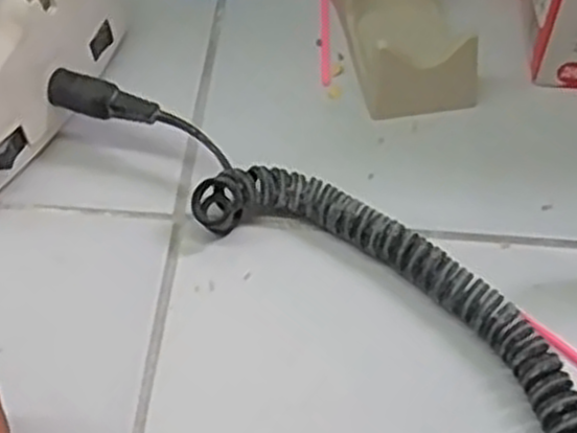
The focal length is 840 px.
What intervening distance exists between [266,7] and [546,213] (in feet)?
0.564

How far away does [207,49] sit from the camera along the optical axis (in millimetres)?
397

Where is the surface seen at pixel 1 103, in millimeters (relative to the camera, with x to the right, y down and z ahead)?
(-111, -44, 319)

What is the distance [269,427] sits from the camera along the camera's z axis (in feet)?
0.929

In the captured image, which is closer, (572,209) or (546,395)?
(546,395)

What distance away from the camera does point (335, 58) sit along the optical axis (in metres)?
0.392

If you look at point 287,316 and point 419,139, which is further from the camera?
point 419,139

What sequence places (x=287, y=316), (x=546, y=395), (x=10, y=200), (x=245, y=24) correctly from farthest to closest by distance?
(x=245, y=24), (x=10, y=200), (x=287, y=316), (x=546, y=395)

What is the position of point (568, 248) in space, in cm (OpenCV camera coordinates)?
(10.7, 1.2, 32.9)

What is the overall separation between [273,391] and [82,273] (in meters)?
0.089

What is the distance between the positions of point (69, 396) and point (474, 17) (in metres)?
0.258

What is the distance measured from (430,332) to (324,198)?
64 mm

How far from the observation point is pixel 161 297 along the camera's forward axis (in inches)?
12.38

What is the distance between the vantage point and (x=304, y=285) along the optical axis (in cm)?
31.9

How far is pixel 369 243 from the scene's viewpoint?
0.317 m

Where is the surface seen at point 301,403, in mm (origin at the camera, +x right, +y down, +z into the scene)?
(4, 64, 289)

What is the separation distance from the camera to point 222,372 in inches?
11.66

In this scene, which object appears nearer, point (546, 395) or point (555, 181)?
point (546, 395)

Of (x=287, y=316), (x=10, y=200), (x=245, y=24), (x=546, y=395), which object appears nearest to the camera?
(x=546, y=395)

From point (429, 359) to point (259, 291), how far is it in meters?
0.067

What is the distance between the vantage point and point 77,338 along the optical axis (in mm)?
304

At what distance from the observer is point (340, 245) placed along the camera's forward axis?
1.075ft

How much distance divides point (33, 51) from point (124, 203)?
7.0 cm
